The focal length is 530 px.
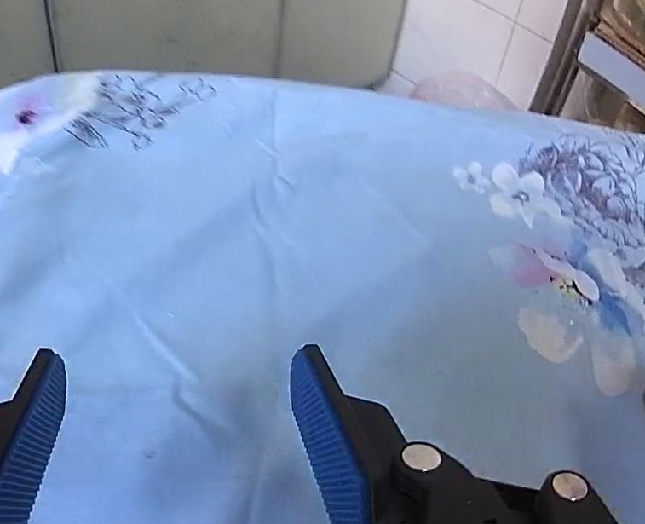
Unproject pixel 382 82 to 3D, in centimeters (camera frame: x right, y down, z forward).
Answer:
(15.4, -41.2, 118.3)

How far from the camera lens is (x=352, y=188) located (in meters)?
0.263

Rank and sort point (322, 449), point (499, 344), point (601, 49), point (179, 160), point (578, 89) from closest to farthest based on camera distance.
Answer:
point (322, 449)
point (499, 344)
point (179, 160)
point (601, 49)
point (578, 89)

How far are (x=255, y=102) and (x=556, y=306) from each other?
19.3 cm

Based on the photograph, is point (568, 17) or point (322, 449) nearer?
point (322, 449)

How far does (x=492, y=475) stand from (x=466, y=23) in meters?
0.995

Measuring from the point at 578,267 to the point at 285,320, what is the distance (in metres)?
0.169

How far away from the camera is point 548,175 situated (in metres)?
0.306

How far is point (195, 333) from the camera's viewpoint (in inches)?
7.68

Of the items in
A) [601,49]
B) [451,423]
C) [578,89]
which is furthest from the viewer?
[578,89]

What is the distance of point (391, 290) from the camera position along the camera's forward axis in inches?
9.03

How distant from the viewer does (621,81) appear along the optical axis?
1.517ft

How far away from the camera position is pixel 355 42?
100.0 cm

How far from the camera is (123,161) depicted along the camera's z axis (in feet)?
0.798

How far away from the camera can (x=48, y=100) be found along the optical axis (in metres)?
0.257

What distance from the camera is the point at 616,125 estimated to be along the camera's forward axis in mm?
606

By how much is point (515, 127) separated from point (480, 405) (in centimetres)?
18.4

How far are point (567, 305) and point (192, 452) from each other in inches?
7.54

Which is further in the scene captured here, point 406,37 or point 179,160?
point 406,37

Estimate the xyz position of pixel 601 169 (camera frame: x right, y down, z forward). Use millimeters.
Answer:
(190, -55, 314)

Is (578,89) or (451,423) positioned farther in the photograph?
(578,89)

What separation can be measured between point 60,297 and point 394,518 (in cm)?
16.3

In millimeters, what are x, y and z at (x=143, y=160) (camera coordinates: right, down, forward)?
(-88, -50, 246)
